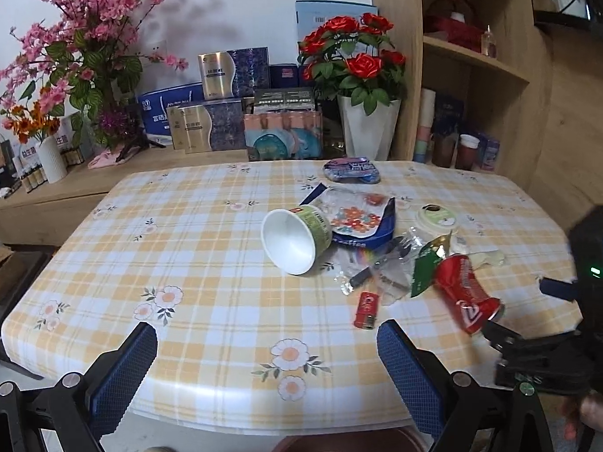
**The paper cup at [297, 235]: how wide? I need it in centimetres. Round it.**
Looks like 8 centimetres.

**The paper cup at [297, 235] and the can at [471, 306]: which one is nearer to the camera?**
The can, I think.

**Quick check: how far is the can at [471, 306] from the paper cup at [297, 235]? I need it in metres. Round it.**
It comes to 0.23 metres.

